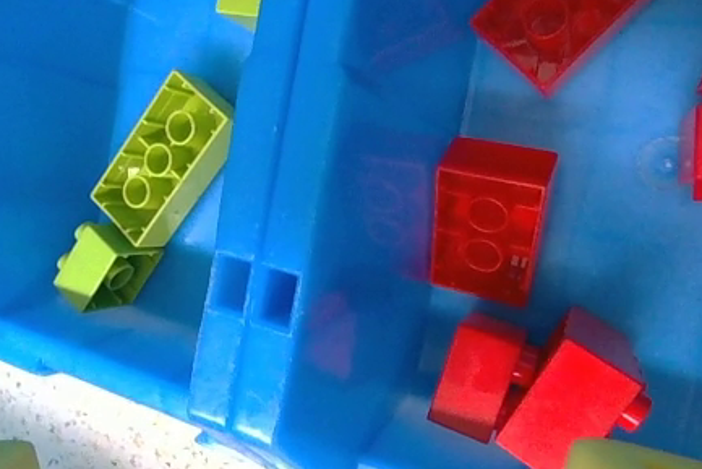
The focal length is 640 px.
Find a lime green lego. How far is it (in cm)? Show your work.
Position in the image: (164, 167)
Edge pixels: (122, 231), (214, 92)
Size in the image = √((214 − 122)² + (231 − 92)²) = 167 px
True size ≈ 6.7 cm
Distance = focal length × true size ÷ size in the image = 640 × 6.7 ÷ 167 = 25.7 cm
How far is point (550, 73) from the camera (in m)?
0.188
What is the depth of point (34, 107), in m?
0.244
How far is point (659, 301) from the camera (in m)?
0.194
